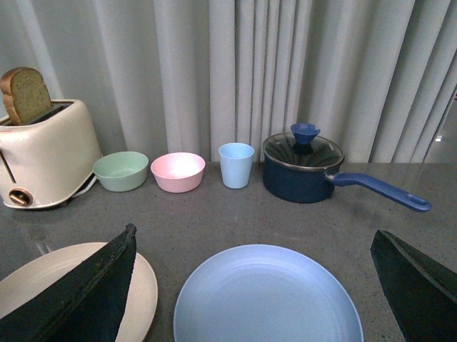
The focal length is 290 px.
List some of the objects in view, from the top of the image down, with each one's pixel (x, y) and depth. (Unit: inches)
bread slice: [26, 95], 20.9 in
light blue cup: [235, 158], 25.3 in
cream toaster: [44, 161], 19.5 in
dark blue saucepan: [302, 166], 20.9 in
green bowl: [123, 171], 25.9 in
pink bowl: [175, 172], 25.8 in
beige plate: [21, 286], 14.9 in
light blue plate: [259, 293], 15.3 in

